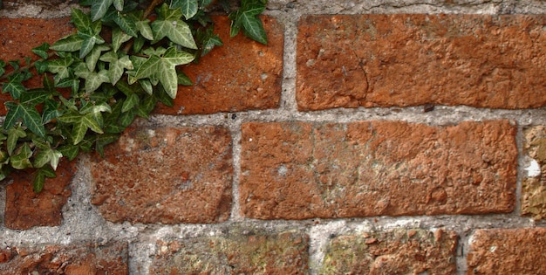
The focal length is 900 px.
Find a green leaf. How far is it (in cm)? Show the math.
Position in the image: (173, 28)
Opposite edges: (159, 10), (196, 48)
Apparent size = √((196 − 159)² + (48 − 10)²) = 53 px
Physical size ≈ 4.3 cm
Depth = focal length × physical size / apparent size = 900 × 4.3 / 53 = 73.0 cm
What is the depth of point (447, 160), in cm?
75.9
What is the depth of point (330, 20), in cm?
74.4
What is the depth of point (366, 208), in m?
0.762
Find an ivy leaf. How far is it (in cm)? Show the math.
Position in the image: (165, 69)
Opposite edges: (137, 78), (193, 56)
Apparent size = √((193 − 137)² + (78 − 56)²) = 60 px
Physical size ≈ 4.8 cm
Depth = focal length × physical size / apparent size = 900 × 4.8 / 60 = 72.0 cm
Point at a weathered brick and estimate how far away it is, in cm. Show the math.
Position in the image: (376, 168)
Opposite edges: (242, 170), (515, 168)
Apparent size = √((515 − 242)² + (170 − 168)²) = 273 px
Physical size ≈ 23.0 cm
Depth = focal length × physical size / apparent size = 900 × 23.0 / 273 = 75.8 cm
